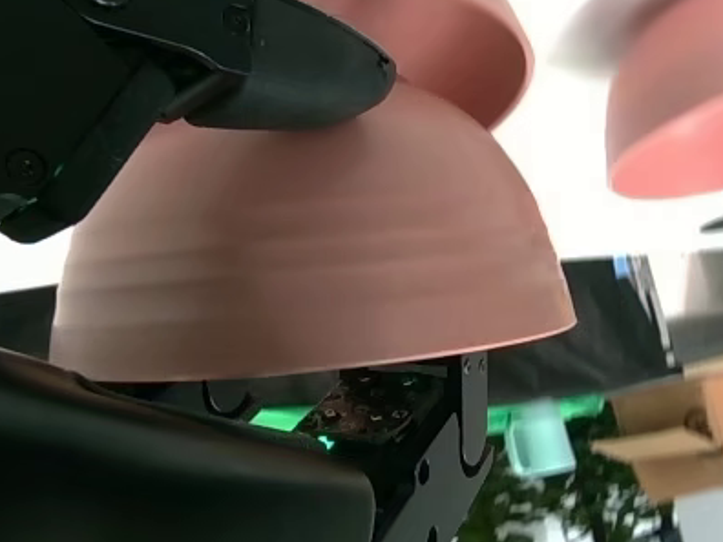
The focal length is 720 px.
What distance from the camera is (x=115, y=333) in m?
0.118

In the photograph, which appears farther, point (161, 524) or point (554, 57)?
point (554, 57)

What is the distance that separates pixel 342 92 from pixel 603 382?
0.853 m

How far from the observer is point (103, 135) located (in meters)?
0.080

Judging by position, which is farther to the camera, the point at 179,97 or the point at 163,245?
the point at 163,245

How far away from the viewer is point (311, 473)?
80 mm

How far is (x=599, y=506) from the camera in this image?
3.097m

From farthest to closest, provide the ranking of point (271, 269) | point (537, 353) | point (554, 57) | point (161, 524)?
1. point (537, 353)
2. point (554, 57)
3. point (271, 269)
4. point (161, 524)

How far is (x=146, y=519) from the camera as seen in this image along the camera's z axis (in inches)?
2.56

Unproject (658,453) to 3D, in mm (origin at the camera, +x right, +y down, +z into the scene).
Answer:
(689, 424, 1634)

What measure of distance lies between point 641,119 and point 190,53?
0.230 meters

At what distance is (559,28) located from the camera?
0.963 feet

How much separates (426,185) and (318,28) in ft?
0.105

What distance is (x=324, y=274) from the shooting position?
111 mm

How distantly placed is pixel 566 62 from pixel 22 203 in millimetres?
292

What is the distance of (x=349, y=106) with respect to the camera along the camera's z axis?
0.369ft

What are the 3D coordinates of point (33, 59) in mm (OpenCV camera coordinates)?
(-34, -22, 76)

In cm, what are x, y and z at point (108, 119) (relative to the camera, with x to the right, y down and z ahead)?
(-2.8, -1.7, 8.1)

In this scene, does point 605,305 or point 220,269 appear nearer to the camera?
point 220,269

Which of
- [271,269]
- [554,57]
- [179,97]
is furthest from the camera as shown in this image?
[554,57]

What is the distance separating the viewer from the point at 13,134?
7.4 centimetres

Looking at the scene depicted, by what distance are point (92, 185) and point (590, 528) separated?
3421mm

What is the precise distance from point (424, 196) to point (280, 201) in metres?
0.024
